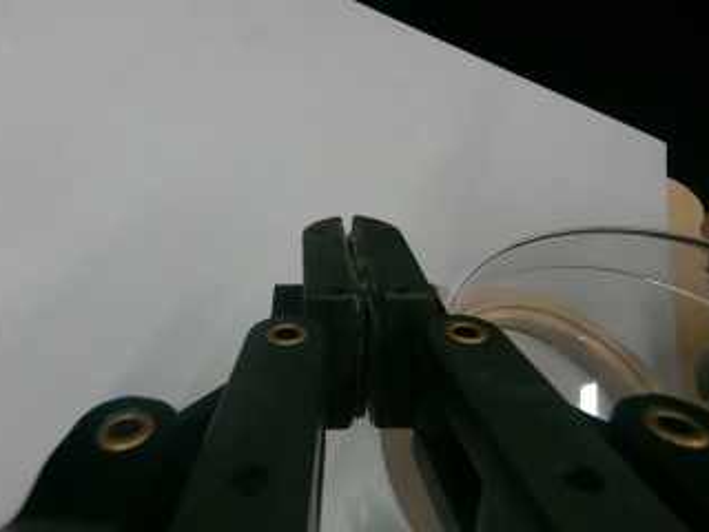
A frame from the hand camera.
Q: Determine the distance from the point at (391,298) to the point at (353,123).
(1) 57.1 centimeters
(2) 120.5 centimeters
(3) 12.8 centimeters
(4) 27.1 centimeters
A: (4)
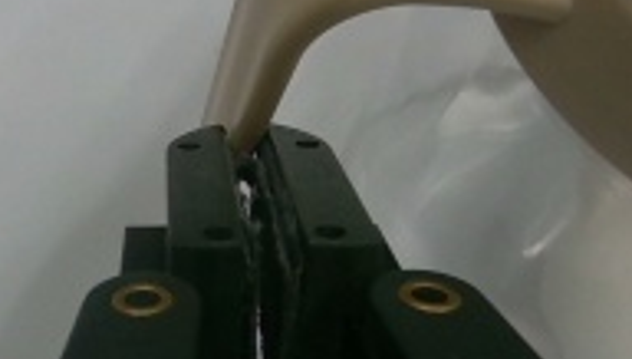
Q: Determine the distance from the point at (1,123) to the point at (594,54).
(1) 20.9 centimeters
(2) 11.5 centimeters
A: (2)
